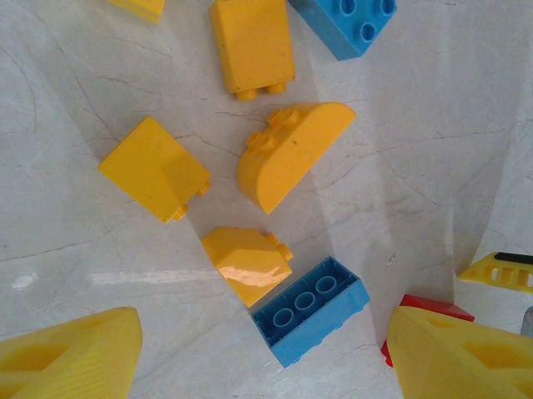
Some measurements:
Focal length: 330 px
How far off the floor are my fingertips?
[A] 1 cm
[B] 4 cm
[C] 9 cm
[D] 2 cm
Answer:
[C] 9 cm
